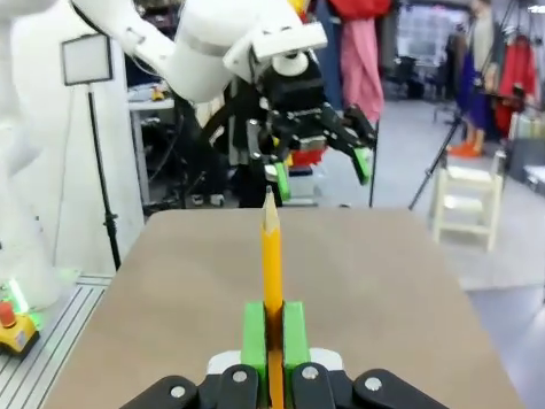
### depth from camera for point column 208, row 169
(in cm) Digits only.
316.9

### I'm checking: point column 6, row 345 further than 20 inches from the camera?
Yes

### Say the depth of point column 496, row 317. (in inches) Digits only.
75.9

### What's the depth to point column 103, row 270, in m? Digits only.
2.032

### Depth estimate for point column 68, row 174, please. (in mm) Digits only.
1752

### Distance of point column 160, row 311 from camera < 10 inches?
No

